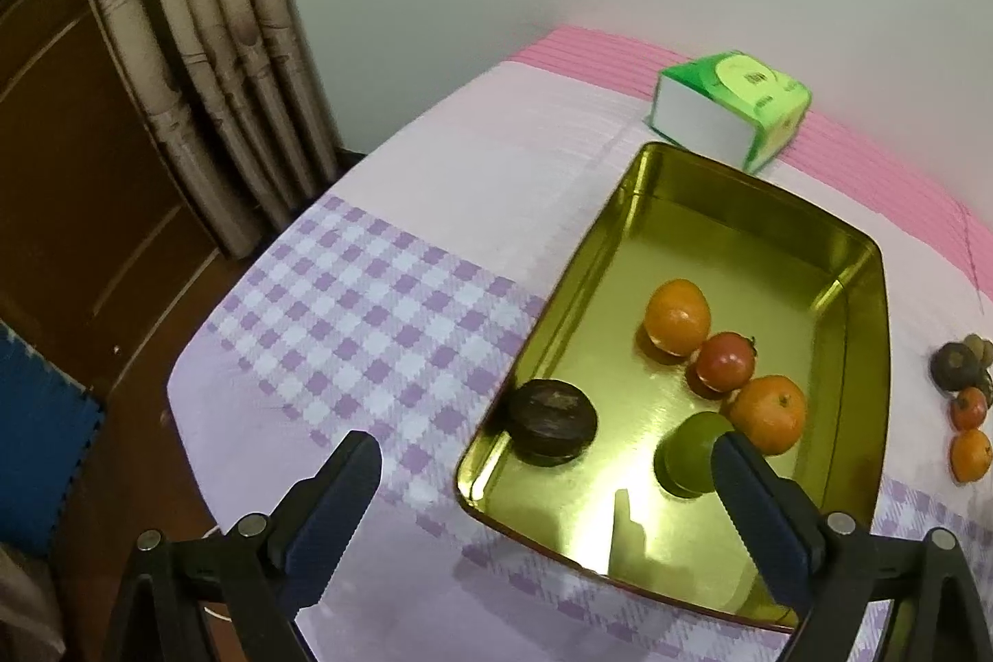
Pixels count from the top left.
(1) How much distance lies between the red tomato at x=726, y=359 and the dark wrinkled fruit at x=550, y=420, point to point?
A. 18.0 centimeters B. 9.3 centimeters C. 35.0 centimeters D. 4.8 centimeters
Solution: B
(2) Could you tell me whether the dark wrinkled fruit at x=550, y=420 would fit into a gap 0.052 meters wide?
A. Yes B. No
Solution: A
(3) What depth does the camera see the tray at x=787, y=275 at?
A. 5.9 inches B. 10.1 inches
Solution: B
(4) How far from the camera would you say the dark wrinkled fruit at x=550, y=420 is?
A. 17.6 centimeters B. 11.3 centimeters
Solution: A
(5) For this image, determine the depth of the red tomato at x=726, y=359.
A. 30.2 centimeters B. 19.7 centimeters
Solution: B
